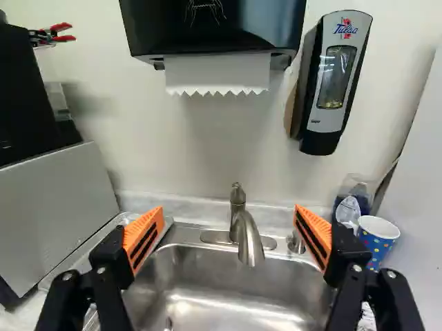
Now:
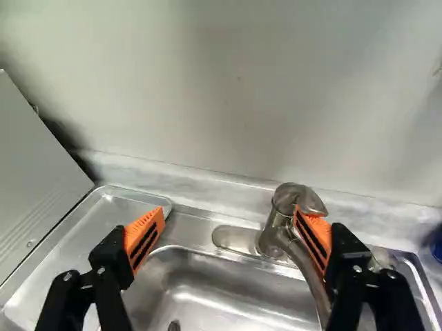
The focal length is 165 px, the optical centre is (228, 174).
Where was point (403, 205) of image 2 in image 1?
[310, 206]
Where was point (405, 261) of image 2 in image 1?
hidden
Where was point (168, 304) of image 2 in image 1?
[165, 303]
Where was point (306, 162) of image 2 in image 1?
[251, 184]
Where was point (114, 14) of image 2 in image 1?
[161, 122]
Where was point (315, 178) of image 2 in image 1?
[259, 194]
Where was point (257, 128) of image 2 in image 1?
[224, 167]
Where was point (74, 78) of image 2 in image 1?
[130, 146]
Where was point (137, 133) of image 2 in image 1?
[157, 174]
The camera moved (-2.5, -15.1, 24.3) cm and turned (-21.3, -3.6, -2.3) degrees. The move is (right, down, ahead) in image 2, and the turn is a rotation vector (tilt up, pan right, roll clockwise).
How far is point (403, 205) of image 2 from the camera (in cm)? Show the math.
Same point in image 1: (310, 206)
Lens distortion: too large to triangulate
Depth ≈ 31.6 cm
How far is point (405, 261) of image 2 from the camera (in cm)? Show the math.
Same point in image 1: hidden, so can't triangulate
Depth ≈ 33.0 cm
